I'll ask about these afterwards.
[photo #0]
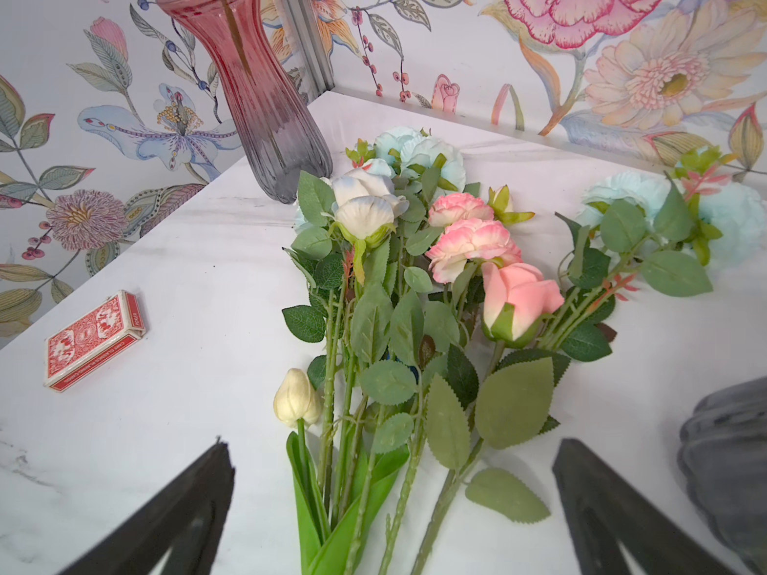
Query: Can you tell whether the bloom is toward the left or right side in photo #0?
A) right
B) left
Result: B
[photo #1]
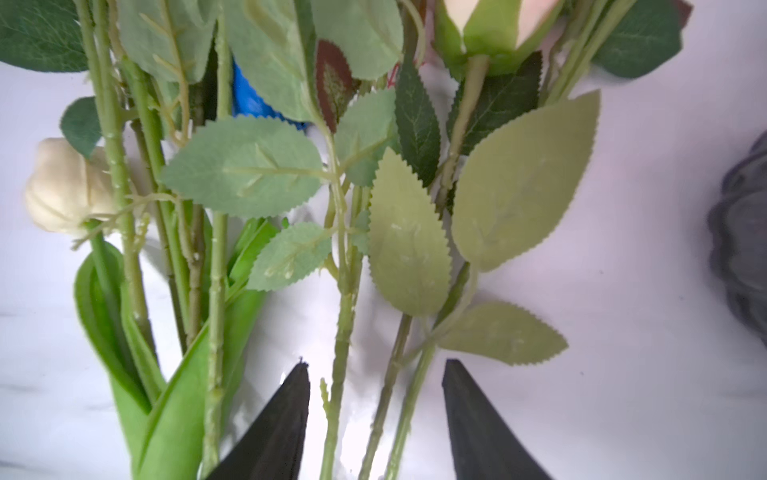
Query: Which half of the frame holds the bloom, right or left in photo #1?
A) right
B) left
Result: B
